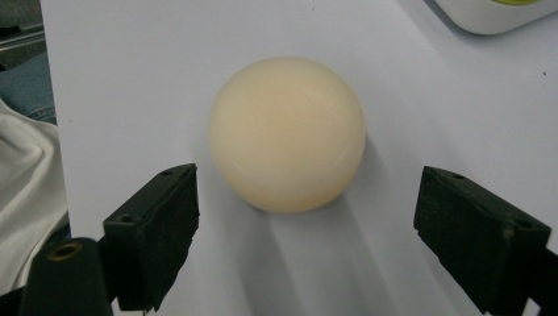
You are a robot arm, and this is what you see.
> Checking: how far is the spot at pixel [452, 262] from my camera right now?
76 mm
> What's the straight distance from the spot at pixel [452, 262] over to the spot at pixel [190, 133]?
125 mm
> What distance is the spot at pixel [190, 133] from the camera at?
150 mm
> Please report the distance between the lens and the spot at pixel [149, 159].
145 mm
> Range to the spot at pixel [380, 207]?
134 mm
> Find the distance between the spot at pixel [512, 129] and the spot at pixel [184, 29].
192 mm
